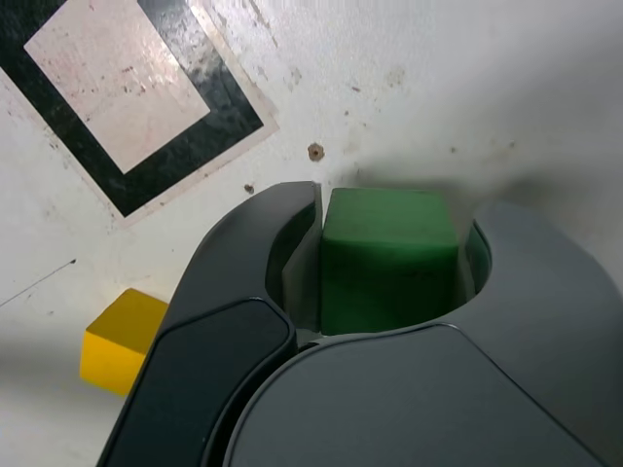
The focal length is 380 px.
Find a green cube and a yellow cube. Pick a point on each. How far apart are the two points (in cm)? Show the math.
Green cube: at (388, 263), depth ≈ 10.6 cm
Yellow cube: at (123, 341), depth ≈ 20.3 cm
Gap in the image plane ≈ 13.2 cm
Depth gap = 20.3 - 10.6 = 9.7 cm
Distance = sqrt(gap in the image plane^2 + depth gap^2) = sqrt(13.2^2 + 9.7^2) = 16.4 cm
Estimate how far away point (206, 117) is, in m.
0.18
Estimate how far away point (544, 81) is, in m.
0.15
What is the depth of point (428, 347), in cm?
6.2
